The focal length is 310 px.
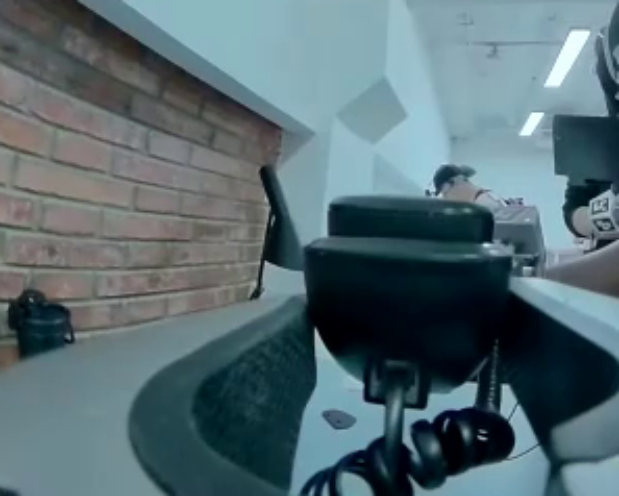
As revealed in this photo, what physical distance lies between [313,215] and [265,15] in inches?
22.54

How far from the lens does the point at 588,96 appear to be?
2680mm

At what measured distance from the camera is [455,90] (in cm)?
338.9

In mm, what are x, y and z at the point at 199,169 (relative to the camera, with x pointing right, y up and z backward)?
(-269, 173, -760)

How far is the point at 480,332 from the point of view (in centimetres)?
9.3

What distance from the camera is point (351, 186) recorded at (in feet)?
3.594

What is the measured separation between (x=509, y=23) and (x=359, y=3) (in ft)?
7.279

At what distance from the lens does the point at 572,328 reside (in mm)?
63

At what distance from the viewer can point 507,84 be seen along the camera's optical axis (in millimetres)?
2992

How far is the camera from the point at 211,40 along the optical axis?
0.528 m

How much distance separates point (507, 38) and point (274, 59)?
9.342ft

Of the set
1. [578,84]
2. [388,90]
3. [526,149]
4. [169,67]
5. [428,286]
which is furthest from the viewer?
[526,149]

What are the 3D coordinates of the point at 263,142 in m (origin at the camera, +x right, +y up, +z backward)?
(-0.148, 0.308, -0.941)

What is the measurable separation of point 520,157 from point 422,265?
4.485 meters

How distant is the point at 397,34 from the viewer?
2.936 ft

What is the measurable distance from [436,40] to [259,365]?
10.875 ft

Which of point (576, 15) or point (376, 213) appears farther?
point (576, 15)

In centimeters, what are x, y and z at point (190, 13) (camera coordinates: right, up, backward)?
(-24.2, 39.0, -46.8)

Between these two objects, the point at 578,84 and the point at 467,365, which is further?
the point at 578,84

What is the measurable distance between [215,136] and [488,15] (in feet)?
8.735

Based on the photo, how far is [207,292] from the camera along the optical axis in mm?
864

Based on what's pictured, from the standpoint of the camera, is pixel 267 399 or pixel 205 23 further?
pixel 205 23

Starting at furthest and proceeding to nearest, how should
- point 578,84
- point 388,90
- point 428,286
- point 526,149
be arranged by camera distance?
1. point 526,149
2. point 578,84
3. point 388,90
4. point 428,286
